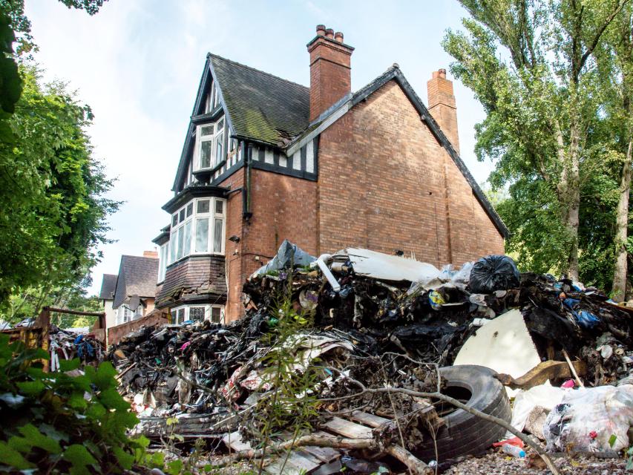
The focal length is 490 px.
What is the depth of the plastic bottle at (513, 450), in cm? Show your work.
Endpoints: (501, 447), (526, 454)
True span: about 26.3 cm
Span in pixels = sqrt((526 - 501)^2 + (454 - 447)^2) = 26 px
Depth = focal length * true span / span in pixels = 490 * 26.3 / 26 = 495.7 cm
